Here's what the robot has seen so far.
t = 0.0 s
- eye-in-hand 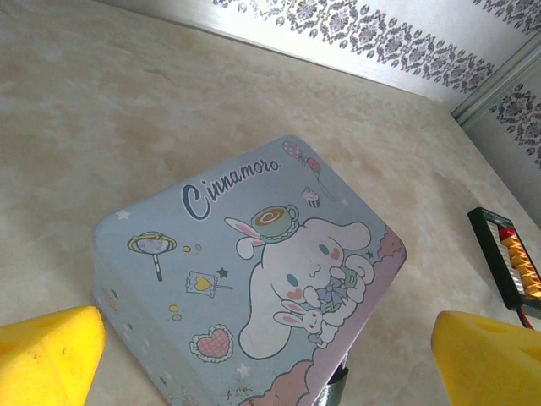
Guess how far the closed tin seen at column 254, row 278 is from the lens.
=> It's roughly 174 millimeters from the lens.
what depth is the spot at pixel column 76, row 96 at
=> It's 290 millimeters away.
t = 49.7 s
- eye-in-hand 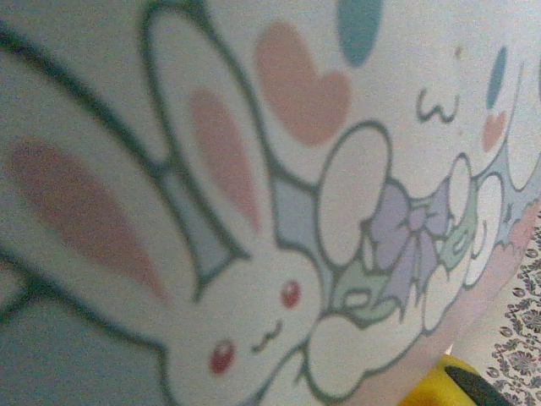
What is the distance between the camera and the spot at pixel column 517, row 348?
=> I'd estimate 453 millimeters.
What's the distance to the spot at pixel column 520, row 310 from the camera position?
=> It's 463 millimeters away.
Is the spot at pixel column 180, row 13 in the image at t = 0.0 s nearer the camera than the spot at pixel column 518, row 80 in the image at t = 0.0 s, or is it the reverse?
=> The spot at pixel column 180, row 13 in the image at t = 0.0 s, it seems.
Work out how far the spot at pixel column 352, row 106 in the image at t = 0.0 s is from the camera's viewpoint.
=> The camera is 508 millimeters from the spot at pixel column 352, row 106 in the image at t = 0.0 s.
